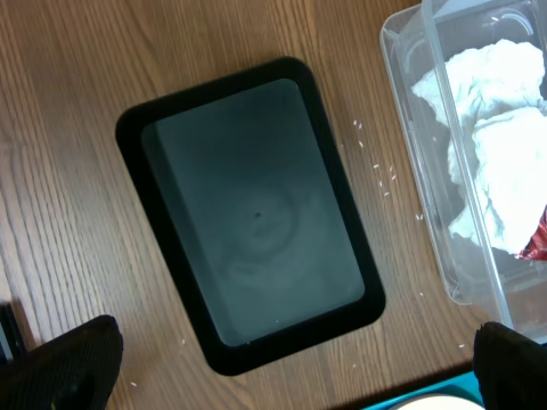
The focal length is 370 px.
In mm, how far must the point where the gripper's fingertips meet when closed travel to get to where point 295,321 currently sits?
321

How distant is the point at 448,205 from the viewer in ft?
1.272

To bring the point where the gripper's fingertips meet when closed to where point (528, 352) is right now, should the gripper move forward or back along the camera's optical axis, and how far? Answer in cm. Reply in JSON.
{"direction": "back", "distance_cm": 2.3}

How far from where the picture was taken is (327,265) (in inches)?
15.62

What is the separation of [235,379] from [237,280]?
11.2cm

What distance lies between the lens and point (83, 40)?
14.46 inches

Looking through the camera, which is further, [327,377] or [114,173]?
[327,377]

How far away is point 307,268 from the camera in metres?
0.396

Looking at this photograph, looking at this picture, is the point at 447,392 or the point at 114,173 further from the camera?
the point at 447,392

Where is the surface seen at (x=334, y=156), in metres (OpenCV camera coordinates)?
(0.064, -0.050, 0.381)

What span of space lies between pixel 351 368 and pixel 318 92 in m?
0.305

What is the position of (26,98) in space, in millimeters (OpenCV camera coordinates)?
(-236, -102, 371)

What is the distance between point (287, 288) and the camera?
0.398 metres

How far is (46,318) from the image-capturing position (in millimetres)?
391

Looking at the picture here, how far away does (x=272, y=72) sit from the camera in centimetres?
36.9

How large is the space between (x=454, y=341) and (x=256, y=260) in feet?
0.817

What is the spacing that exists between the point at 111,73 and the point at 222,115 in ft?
0.374

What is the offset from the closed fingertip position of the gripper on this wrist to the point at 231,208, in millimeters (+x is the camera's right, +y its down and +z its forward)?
(-48, -30, 292)

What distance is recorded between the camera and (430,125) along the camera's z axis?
0.380m

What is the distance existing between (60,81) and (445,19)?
0.387 metres

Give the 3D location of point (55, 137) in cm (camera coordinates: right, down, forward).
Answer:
(-21.2, -6.6, 37.5)

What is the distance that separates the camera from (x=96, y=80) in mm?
371

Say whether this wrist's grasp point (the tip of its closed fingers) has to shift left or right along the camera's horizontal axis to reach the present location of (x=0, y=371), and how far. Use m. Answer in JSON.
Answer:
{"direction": "left", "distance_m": 0.053}

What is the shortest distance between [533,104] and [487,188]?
10.6cm

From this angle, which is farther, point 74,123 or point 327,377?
point 327,377
